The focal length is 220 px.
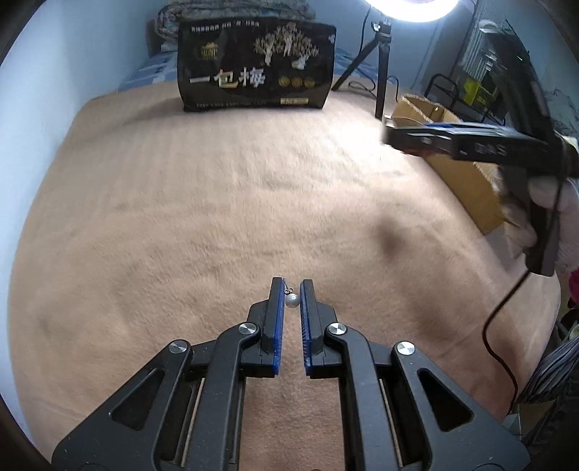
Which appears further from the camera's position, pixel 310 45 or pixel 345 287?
pixel 310 45

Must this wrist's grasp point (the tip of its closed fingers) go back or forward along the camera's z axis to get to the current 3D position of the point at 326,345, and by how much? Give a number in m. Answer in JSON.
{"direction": "back", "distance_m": 0.055}

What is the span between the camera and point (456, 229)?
0.731 feet

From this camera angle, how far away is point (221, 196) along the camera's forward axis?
0.198 metres

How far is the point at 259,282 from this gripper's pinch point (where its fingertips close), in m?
0.036

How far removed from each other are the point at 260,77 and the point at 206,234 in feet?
0.825

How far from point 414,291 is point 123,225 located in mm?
268

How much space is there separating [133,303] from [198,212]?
0.317 feet

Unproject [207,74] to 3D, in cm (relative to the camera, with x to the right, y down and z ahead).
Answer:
(-12.0, -22.2, 24.7)

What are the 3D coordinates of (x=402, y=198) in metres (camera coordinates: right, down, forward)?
(0.130, -0.035, 0.234)

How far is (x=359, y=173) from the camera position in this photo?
24.7 cm

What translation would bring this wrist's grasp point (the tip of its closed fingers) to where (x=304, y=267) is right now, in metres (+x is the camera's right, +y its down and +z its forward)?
(0.011, -0.005, 0.040)

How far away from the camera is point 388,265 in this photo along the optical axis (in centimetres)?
18.2

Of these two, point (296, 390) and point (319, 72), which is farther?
point (319, 72)

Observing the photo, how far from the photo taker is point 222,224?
0.594 ft

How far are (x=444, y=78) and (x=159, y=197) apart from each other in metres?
2.209

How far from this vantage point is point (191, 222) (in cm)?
17.7

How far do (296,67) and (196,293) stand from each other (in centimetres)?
32.6

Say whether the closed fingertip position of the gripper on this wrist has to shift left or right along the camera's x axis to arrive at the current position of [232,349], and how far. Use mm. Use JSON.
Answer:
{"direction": "left", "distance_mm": 20}

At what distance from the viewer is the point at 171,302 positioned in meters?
0.138

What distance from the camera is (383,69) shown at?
0.312 m

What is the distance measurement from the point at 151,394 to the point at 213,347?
0.103 feet

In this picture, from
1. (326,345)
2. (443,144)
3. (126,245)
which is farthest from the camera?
(126,245)

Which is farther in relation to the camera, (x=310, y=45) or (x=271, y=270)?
(x=310, y=45)

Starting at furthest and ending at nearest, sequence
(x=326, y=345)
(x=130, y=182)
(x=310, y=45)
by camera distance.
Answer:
(x=310, y=45) > (x=130, y=182) > (x=326, y=345)

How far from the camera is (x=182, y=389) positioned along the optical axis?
50 millimetres

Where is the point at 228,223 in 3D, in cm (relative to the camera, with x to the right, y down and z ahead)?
(-5.2, -0.5, 18.3)
